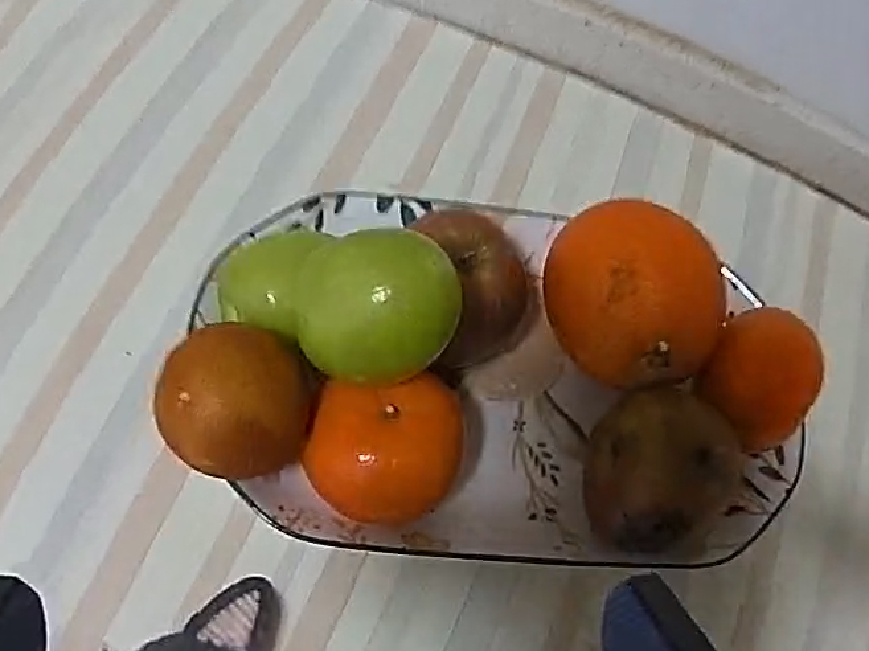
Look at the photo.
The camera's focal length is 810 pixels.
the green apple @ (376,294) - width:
5.5 centimeters
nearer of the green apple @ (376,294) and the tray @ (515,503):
the green apple
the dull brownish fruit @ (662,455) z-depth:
27.2 centimeters
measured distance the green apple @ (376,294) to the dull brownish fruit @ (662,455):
11.9 centimeters
